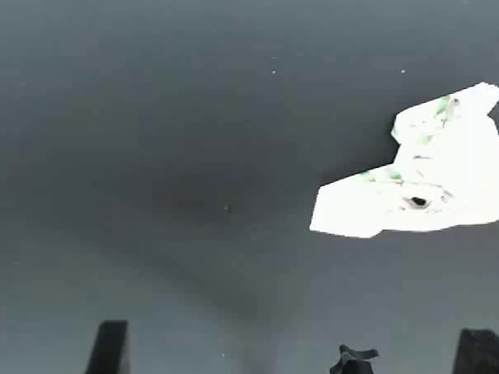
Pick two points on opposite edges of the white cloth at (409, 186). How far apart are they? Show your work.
True size: about 11.8 cm
Edge pixels: (401, 112), (414, 230)
Size in the image = sqrt((414 - 401)^2 + (230 - 112)^2) = 119 px
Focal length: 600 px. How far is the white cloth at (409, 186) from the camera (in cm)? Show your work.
Depth = focal length * true size / size in the image = 600 * 11.8 / 119 = 59.5 cm
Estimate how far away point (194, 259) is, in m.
0.70
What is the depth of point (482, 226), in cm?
66.6
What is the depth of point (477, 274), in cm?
70.3
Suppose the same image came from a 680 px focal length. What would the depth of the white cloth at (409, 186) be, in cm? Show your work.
Depth = focal length * true size / size in the image = 680 * 11.8 / 119 = 67.4 cm
